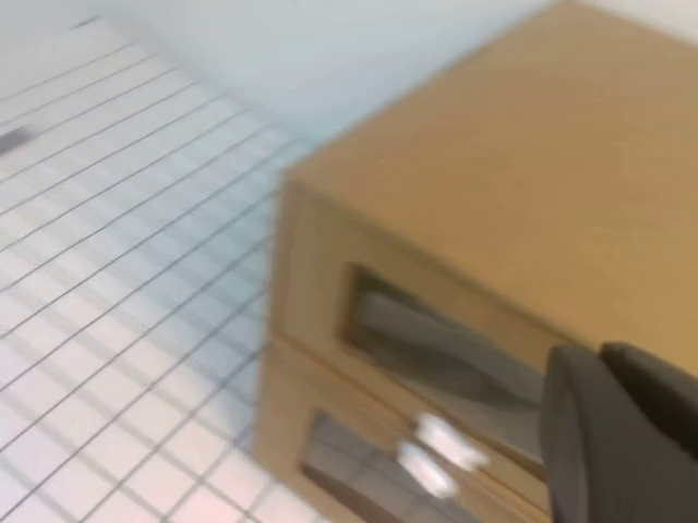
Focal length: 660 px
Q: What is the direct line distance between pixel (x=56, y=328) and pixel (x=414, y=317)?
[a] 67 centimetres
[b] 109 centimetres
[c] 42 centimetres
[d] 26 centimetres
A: c
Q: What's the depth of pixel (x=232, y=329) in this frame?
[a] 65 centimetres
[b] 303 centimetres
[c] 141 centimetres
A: a
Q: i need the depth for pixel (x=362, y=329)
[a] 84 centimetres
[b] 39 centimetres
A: b
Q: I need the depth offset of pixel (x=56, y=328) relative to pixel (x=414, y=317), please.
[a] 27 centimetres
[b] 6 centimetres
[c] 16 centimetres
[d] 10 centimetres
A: a
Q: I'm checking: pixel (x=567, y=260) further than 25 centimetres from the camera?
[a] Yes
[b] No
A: a
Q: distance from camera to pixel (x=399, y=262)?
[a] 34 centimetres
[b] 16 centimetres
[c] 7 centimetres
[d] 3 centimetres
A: a
